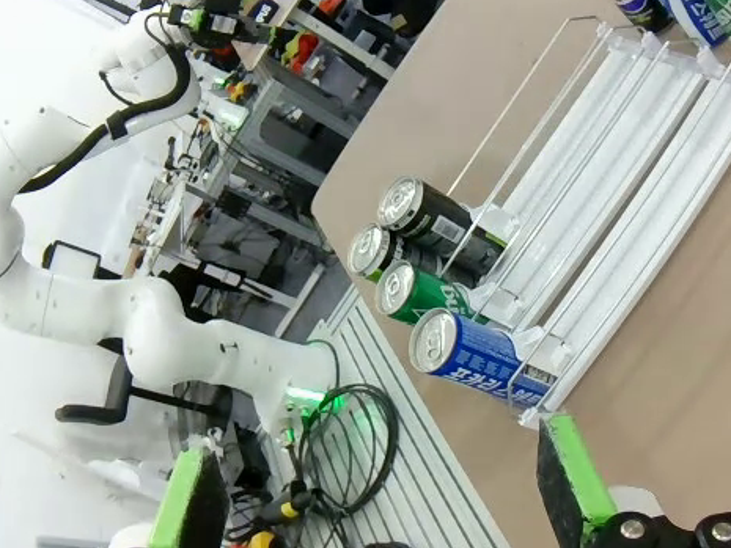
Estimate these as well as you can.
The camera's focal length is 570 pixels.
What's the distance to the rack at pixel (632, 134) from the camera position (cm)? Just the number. 50.8
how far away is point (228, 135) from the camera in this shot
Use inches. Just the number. 102.4
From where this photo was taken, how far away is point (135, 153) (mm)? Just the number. 2779
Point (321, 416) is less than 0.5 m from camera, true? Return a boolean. False
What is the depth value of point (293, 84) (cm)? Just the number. 261.4
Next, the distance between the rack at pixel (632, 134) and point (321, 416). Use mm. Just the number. 726
